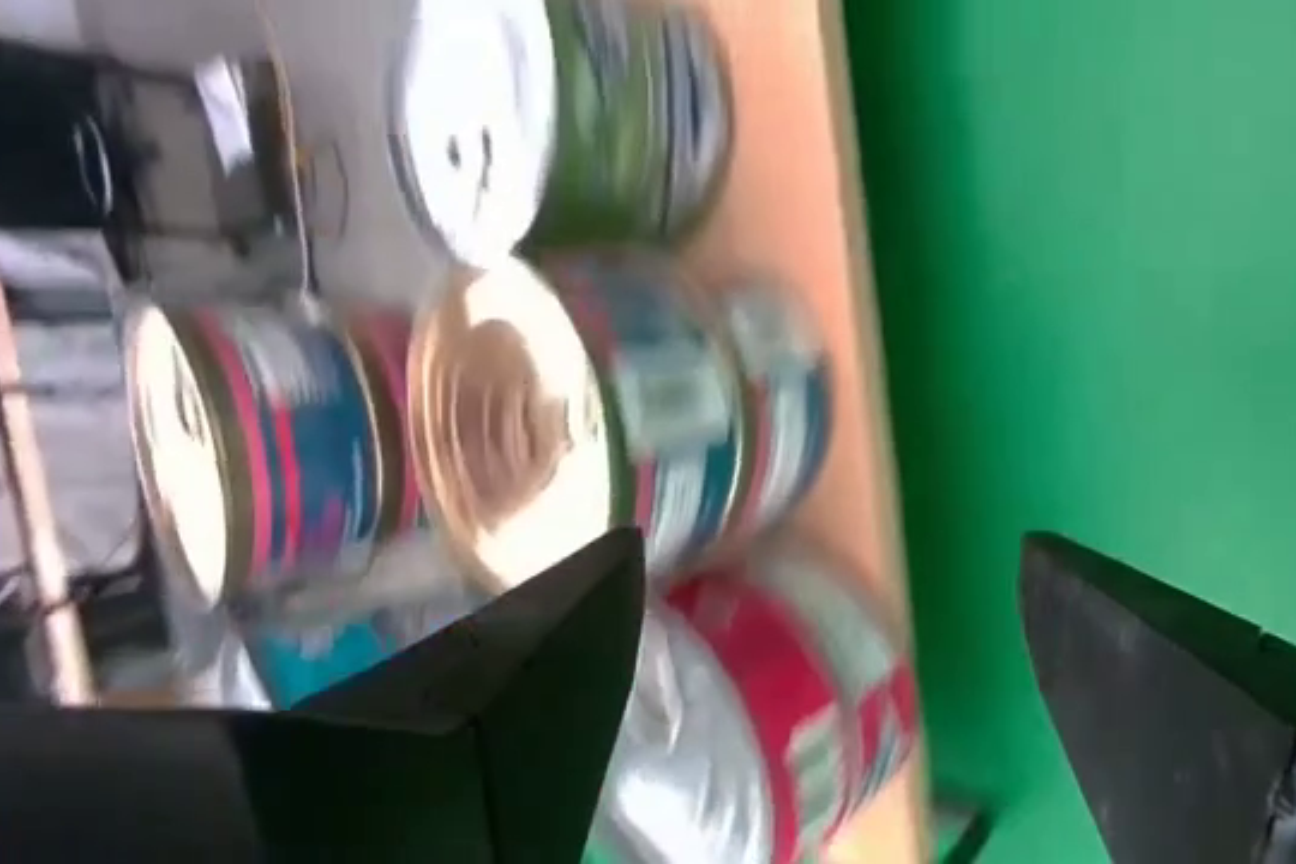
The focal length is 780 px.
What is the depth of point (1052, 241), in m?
0.215
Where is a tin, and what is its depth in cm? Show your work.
Location: (248, 397)
Endpoints: (236, 309), (276, 587)
Apparent span = √((276 - 236)² + (587 - 309)²) = 281 px
Physical span ≈ 7.9 cm
Distance = focal length × physical span / apparent span = 780 × 7.9 / 281 = 21.9 cm
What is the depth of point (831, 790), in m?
0.185
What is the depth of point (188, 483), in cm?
21.0
